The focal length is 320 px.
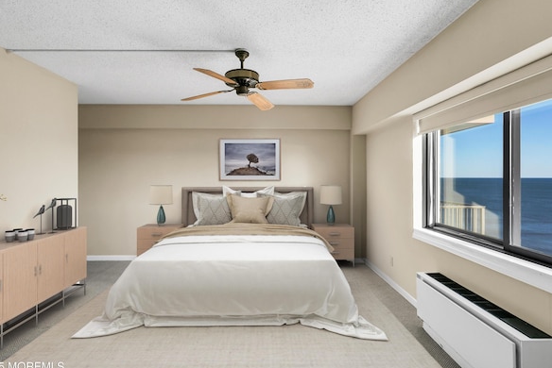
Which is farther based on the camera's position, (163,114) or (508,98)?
(163,114)

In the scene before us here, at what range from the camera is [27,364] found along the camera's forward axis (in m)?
2.18

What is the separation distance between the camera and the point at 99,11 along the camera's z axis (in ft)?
7.20

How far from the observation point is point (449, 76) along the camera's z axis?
239 cm

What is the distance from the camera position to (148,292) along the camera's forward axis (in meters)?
2.71

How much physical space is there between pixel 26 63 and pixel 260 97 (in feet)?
7.78

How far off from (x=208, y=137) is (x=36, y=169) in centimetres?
244

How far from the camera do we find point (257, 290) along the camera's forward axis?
8.98 feet

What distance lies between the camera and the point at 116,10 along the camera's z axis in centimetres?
218

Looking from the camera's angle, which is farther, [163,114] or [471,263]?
[163,114]

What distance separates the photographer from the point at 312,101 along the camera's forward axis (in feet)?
15.6

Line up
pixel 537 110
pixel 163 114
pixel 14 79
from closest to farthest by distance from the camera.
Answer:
pixel 537 110, pixel 14 79, pixel 163 114

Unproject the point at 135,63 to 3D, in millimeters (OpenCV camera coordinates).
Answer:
(-1426, -1223, 3184)

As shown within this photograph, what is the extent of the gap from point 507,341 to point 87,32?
3.52 meters

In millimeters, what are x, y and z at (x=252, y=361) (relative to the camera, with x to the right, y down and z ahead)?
(-165, 1263, 2236)

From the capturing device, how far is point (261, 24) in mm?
2366

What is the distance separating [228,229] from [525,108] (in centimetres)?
299

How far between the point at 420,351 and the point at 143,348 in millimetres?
2082

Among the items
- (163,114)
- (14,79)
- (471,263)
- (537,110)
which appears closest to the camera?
(537,110)

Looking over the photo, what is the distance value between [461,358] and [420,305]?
1.92 feet

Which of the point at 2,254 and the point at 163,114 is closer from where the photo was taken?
the point at 2,254

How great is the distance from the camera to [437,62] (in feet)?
8.42

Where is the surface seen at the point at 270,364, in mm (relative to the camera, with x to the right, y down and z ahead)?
(-37, 1263, 2203)
